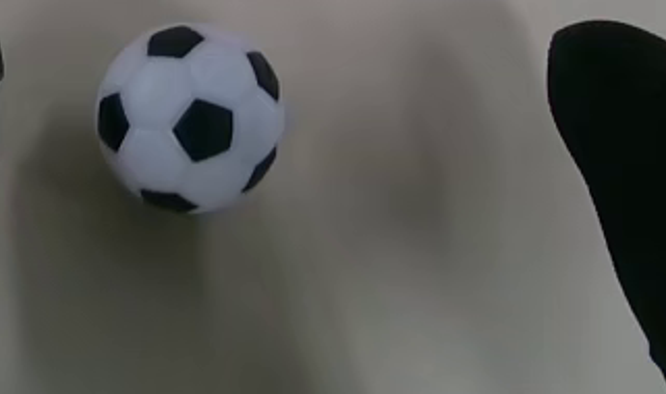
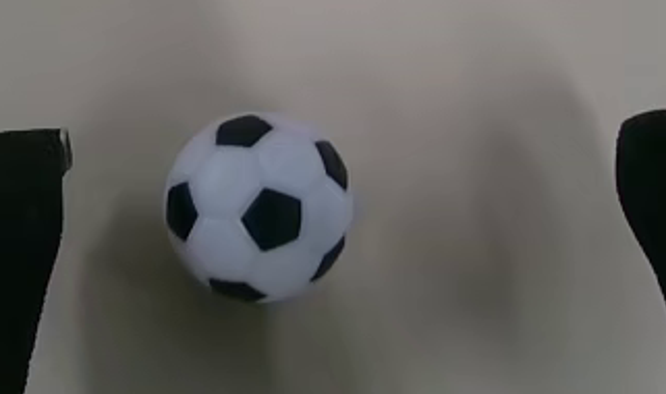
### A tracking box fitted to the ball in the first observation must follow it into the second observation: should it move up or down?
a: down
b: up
a

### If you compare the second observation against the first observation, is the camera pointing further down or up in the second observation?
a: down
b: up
b

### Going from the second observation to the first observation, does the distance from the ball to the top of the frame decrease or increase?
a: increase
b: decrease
b

